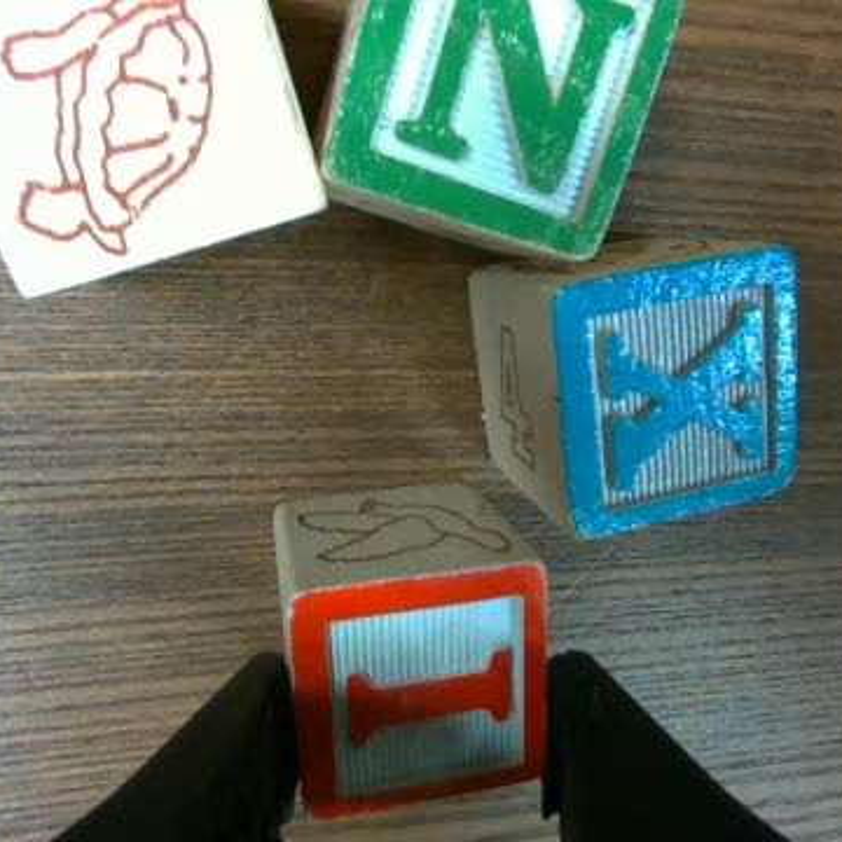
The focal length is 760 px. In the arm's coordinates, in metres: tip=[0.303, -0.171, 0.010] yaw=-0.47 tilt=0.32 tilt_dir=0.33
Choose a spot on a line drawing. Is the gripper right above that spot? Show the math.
Line drawing: pixel (391, 529)
Where the gripper would land: (420, 691)
Error right in the picture: about -0.002 m
Error up in the picture: about 0.018 m
Picture right, in the arm's axes = (cos(yaw), sin(yaw)) = (cos(-0.47), sin(-0.47)) = (0.892, -0.453)
Picture up, in the arm's axes = (-sin(yaw), cos(yaw)) = (0.453, 0.892)
Move = error right * picture right + error up * picture up = -0.002 * (0.892, -0.453) + 0.018 * (0.453, 0.892) = (0.006, 0.017) m
Target = tip + move = (0.303, -0.171) + (0.006, 0.017) = (0.309, -0.154) m
Length of the move = sqrt(0.006^2 + 0.017^2) = 0.018 m
Lined up (within 0.02 m)? 0.018 < 0.02, so yes
